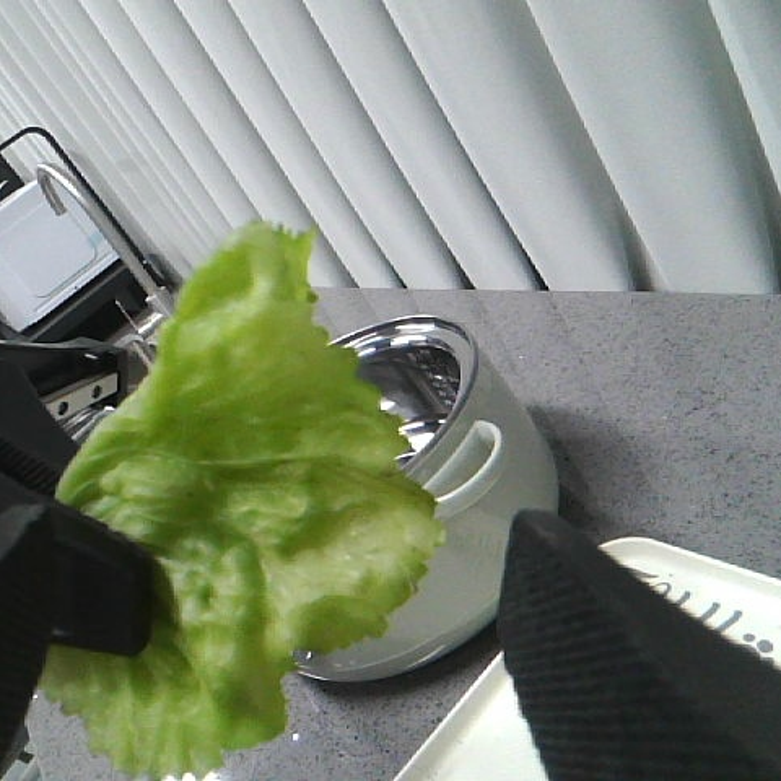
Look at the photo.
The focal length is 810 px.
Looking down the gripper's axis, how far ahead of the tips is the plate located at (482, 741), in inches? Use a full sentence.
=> In the pointing direction, the distance still to close between the jaws and the plate located at (482, 741) is 9.2 in.
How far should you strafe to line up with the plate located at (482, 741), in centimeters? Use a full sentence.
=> The left/right gap between the gripper fingers and the plate located at (482, 741) measures 10.9 cm to the right.
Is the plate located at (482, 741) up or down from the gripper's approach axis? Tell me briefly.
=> Move the gripper down.
